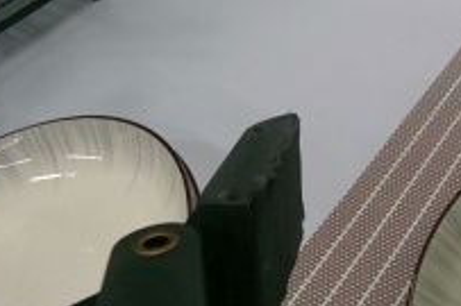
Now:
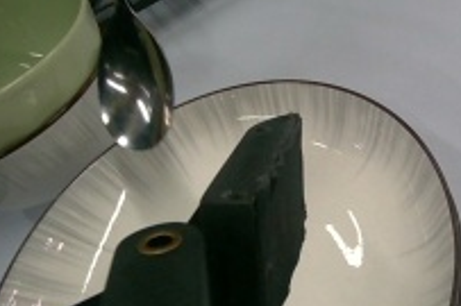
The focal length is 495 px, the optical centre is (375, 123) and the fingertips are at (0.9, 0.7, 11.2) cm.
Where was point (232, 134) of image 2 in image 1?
[8, 180]
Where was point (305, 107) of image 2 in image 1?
[75, 139]
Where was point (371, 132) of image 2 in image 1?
[135, 151]
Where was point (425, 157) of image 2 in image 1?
[176, 167]
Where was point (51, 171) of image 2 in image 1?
out of view
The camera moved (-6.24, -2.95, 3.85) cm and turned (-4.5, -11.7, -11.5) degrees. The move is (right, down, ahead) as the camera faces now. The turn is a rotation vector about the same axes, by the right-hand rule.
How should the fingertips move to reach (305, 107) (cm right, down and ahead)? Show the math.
In image 1: (75, 139)
Lens distortion: small
Corrected for the turn = (75, 139) rotated by (4.5, 11.7, 11.5) degrees = (204, 55)
Shift in x = 204 - 305 = -101 px
Pixels from centre = 204 - 375 = -171 px
Depth = (focal length × move right - pixels from centre × move ahead) / shift = (495 × (-6.24) - (-171) × 3.85) / (-101) = (-3088.8 - (-658.35)) / (-101) = -2430.45 / (-101) = 24.1 cm
Right of the camera = (x - centre x) × depth / focal length = (305 - 375) × 24.1 / 495 = -3.4 cm
Down from the camera = (y - centre y) × depth / focal length = (107 - 123) × 24.1 / 495 = -0.8 cm
Offset = (right, down, depth) - fingertips = (-3.4, -0.8, 24.1) - (0.9, 0.7, 11.2) = (-4.3, -1.5, 12.9) cm
Between the fingers? no
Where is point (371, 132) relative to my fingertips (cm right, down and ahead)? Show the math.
In image 1: (135, 151)
Lens distortion: small
Corrected for the turn = (135, 151) rotated by (4.5, 11.7, 11.5) degrees = (252, 76)
Shift in x = 252 - 371 = -119 px
Pixels from centre = 252 - 375 = -123 px
Depth = (focal length × move right - pixels from centre × move ahead) / shift = (495 × (-6.24) - (-123) × 3.85) / (-119) = (-3088.8 - (-473.55)) / (-119) = -2615.25 / (-119) = 22.0 cm
Right of the camera = (x - centre x) × depth / focal length = (371 - 375) × 22.0 / 495 = -0.2 cm
Down from the camera = (y - centre y) × depth / focal length = (132 - 123) × 22.0 / 495 = 0.4 cm
Offset = (right, down, depth) - fingertips = (-0.2, 0.4, 22.0) - (0.9, 0.7, 11.2) = (-1.1, -0.3, 10.8) cm
Between the fingers? no
